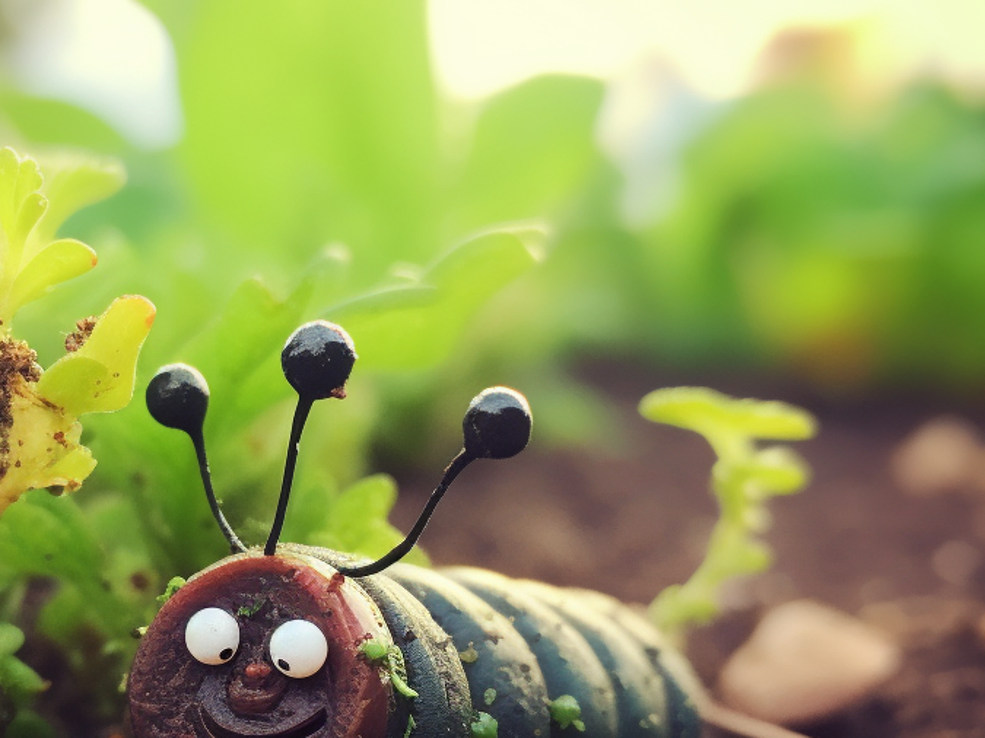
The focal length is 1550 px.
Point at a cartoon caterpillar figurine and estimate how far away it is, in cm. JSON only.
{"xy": [393, 674], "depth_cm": 15.2}
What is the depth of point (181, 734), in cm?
15.4
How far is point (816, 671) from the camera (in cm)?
22.8
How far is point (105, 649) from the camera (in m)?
0.17
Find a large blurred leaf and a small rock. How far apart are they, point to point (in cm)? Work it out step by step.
Large blurred leaf: pixel (315, 53), depth ~ 26.6 cm
Small rock: pixel (807, 664), depth ~ 23.0 cm
Difference in the image plane ~ 12.5 cm
Depth difference = 26.6 - 23.0 = 3.6 cm
Total distance = sqrt(difference in the image plane**2 + depth difference**2) = sqrt(12.5**2 + 3.6**2) = 13.0 cm
